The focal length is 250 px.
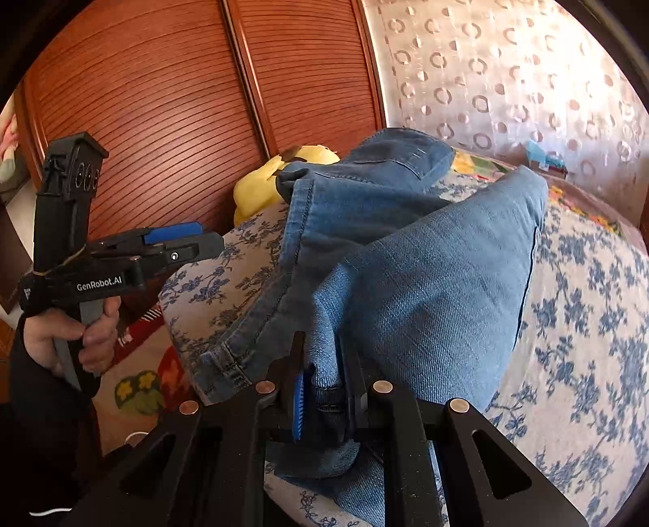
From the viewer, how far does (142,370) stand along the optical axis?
0.510m

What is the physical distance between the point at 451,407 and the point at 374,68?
1427mm

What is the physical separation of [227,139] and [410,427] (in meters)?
0.848

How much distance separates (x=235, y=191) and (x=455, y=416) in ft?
2.552

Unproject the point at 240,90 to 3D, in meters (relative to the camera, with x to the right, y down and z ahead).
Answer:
(-0.267, -0.572, 0.654)

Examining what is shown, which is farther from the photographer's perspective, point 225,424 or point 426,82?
point 426,82

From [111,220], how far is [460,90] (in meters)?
2.182

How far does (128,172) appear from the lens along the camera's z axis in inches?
20.04

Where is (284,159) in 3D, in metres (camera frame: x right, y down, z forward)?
(-0.126, -0.336, 0.759)

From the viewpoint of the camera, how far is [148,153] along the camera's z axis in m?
0.535

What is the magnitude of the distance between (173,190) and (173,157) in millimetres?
101

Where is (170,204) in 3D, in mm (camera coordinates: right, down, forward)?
(-457, -183, 644)

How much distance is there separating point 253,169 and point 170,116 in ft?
1.156

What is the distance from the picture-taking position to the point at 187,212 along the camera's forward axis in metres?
0.693

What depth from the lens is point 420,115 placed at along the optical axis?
1.749 meters

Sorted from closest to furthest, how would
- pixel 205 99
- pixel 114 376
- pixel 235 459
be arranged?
pixel 235 459, pixel 114 376, pixel 205 99

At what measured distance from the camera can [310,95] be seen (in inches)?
32.98

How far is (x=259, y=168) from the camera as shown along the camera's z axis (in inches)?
29.32

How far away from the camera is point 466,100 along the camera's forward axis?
1395 mm

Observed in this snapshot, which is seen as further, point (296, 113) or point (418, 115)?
point (418, 115)

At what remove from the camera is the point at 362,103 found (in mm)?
1048

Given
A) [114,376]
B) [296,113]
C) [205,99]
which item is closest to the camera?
[114,376]

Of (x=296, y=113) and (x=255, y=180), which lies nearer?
(x=255, y=180)
